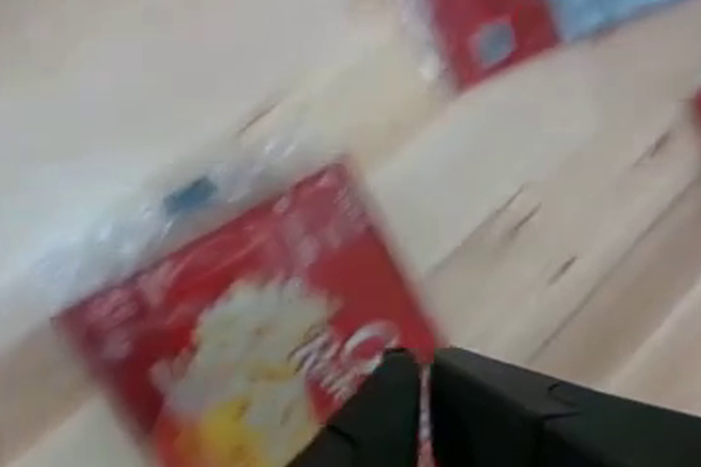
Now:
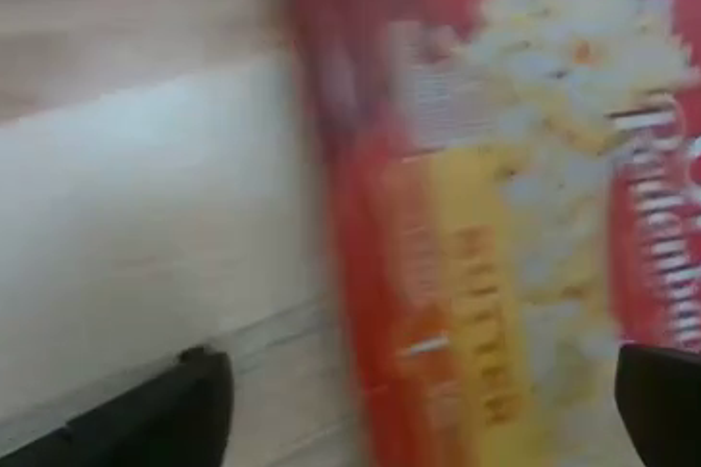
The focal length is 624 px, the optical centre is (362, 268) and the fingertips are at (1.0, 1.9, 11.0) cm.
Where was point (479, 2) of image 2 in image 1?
[193, 334]
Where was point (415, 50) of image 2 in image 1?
[169, 374]
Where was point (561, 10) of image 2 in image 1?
[238, 317]
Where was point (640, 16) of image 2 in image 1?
[285, 295]
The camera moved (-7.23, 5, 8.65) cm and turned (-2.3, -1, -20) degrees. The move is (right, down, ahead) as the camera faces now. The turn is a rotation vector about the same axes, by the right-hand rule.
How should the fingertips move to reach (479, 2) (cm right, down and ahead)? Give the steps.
Match in image 1: (193, 334)
Lens distortion: small
Without the rotation = (193, 334) rotated by (2.3, 1, 20) degrees = (197, 250)
Disparity in x = 197 - 479 = -282 px
Pixels from centre = 197 - 362 = -165 px
Depth = (focal length * move right - pixels from centre * move ahead) / disparity = (624 * (-7.23) - (-165) * 8.65) / (-282) = (-4511.52 - (-1427.25)) / (-282) = -3084.27 / (-282) = 10.9 cm
Right of the camera = (x - centre x) * depth / focal length = (479 - 362) * 10.9 / 624 = 2.0 cm
Down from the camera = (y - centre y) * depth / focal length = (2 - 268) * 10.9 / 624 = -4.6 cm
From the fingertips = (right, down, depth) - fingertips = (2.0, -4.6, 10.9) - (1.0, 1.9, 11.0) = (1.0, -6.5, -0.1) cm
Would the fingertips close on that exact spot? no
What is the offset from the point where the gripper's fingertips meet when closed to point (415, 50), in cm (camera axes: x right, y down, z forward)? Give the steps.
Match in image 1: (169, 374)
Lens distortion: small
Without the rotation = (169, 374) rotated by (2.3, 1, 20) degrees = (161, 279)
Disparity in x = 161 - 415 = -254 px
Pixels from centre = 161 - 362 = -201 px
Depth = (focal length * move right - pixels from centre * move ahead) / disparity = (624 * (-7.23) - (-201) * 8.65) / (-254) = (-4511.52 - (-1738.65)) / (-254) = -2772.87 / (-254) = 10.9 cm
Right of the camera = (x - centre x) * depth / focal length = (415 - 362) * 10.9 / 624 = 0.9 cm
Down from the camera = (y - centre y) * depth / focal length = (50 - 268) * 10.9 / 624 = -3.8 cm
From the fingertips = (right, down, depth) - fingertips = (0.9, -3.8, 10.9) - (1.0, 1.9, 11.0) = (-0.1, -5.7, -0.1) cm
Would the fingertips close on that exact spot? no
